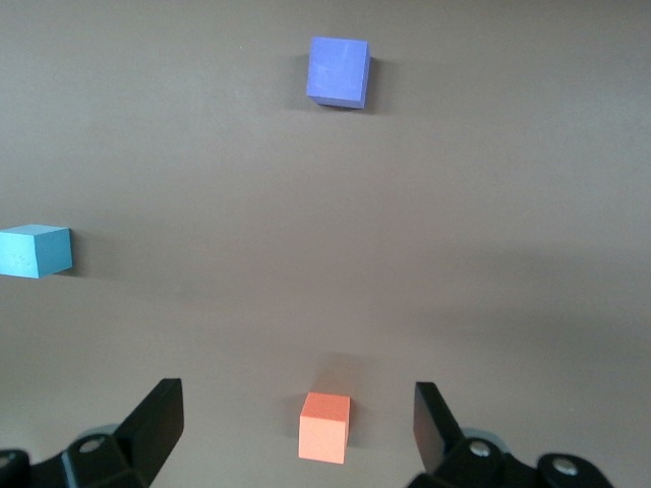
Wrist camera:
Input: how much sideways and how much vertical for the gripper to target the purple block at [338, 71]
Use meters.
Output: Right by 0.024 m, up by 0.214 m.
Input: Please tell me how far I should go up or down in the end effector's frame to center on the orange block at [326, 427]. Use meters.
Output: Down by 0.212 m.
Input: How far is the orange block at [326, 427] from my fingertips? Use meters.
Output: 0.382 m.
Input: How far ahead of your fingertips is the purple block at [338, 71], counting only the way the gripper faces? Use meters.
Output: 0.279 m.
